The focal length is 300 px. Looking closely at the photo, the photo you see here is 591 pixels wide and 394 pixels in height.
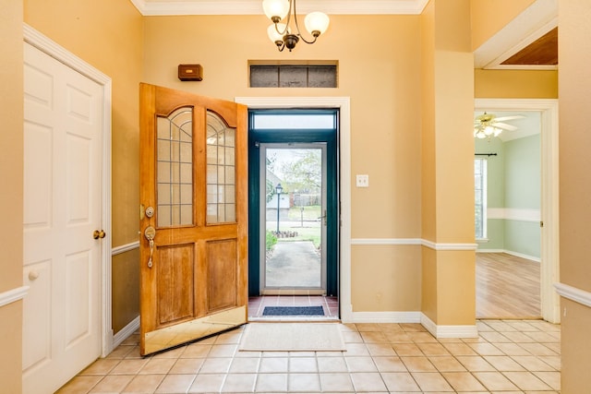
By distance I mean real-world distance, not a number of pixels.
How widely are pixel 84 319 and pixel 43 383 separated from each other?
1.41 ft

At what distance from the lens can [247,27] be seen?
9.82 ft

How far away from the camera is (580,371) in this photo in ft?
4.69

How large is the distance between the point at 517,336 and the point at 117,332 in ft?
11.5

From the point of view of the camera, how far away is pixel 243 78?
301cm

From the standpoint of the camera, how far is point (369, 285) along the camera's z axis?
299 centimetres

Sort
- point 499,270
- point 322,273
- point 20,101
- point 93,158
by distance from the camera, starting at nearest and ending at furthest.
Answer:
point 20,101 < point 93,158 < point 322,273 < point 499,270

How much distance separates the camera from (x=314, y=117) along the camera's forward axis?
382cm

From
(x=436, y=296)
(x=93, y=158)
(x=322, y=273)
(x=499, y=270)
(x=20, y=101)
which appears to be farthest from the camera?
(x=499, y=270)

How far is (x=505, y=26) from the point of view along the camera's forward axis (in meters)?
2.31

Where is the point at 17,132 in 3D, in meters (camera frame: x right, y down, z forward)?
(-1.29, -0.30, 1.38)

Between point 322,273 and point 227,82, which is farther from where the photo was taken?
point 322,273

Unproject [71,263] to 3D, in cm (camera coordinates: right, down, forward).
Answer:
(-154, 46, 204)

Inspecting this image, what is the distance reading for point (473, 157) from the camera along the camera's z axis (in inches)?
106

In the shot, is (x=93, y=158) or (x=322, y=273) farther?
(x=322, y=273)

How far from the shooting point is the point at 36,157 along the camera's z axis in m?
1.77

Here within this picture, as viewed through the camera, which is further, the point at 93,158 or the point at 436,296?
the point at 436,296

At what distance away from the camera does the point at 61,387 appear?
1.95 metres

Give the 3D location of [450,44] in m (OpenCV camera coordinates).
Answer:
(1.39, -1.37, 2.68)

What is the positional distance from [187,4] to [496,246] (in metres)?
7.38

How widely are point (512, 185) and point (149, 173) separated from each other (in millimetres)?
7143

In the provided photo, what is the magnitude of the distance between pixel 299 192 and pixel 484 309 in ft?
8.28

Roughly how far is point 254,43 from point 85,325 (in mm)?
2848
